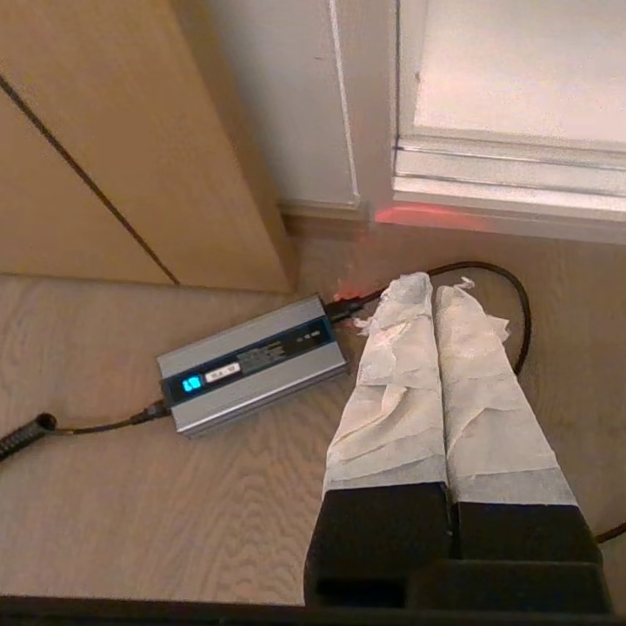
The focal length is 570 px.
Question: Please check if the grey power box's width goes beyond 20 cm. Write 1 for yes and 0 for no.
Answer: 0

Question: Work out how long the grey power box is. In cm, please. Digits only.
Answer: 21.9

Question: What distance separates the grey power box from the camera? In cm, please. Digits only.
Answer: 70.9

